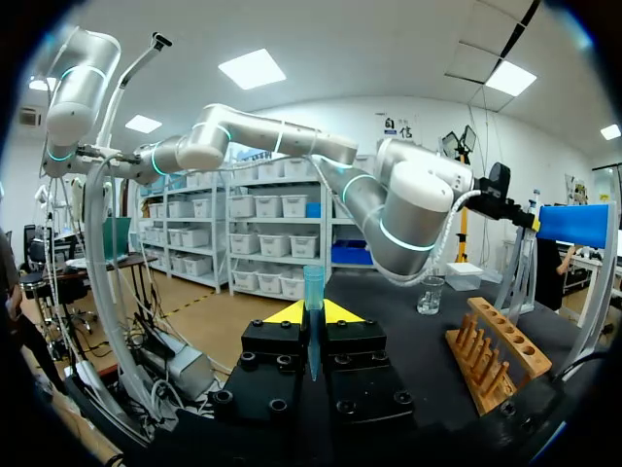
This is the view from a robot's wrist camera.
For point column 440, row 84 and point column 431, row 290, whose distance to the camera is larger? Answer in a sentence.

Point column 440, row 84 is deeper.

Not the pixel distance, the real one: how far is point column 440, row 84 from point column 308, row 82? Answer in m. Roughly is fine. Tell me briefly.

Estimated: 1.7 m.

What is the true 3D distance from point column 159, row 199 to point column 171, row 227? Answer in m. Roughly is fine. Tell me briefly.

Roughly 0.6 m in a straight line.

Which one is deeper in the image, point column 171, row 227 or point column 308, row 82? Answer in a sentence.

It would be point column 171, row 227.

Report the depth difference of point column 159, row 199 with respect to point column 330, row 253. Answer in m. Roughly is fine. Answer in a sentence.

It's 1.0 m deeper.

